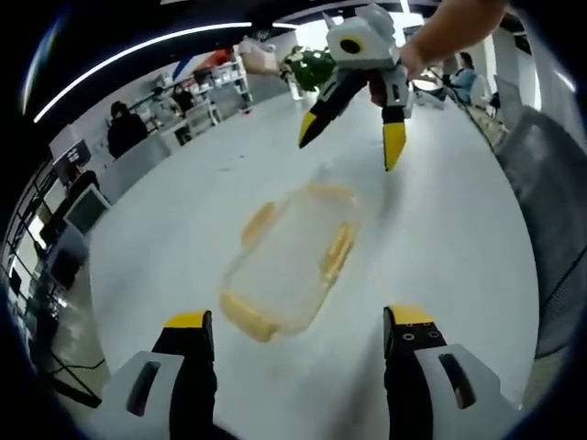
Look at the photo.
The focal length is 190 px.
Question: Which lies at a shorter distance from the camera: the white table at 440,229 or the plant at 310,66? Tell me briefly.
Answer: Pretty sure it's the white table.

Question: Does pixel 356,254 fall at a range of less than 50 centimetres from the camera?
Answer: yes

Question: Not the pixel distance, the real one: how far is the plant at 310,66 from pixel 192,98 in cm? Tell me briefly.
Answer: Just about 371.9 centimetres.

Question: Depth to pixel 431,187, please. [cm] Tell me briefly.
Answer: Maybe 23.3 centimetres.

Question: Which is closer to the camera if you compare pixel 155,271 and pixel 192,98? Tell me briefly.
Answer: Pixel 155,271, it seems.

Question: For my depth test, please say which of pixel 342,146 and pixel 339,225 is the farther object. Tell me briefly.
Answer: Probably pixel 342,146.

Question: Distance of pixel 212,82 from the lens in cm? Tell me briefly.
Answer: Estimated at 307.4 centimetres.

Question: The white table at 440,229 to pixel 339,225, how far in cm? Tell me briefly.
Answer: 12.4 centimetres

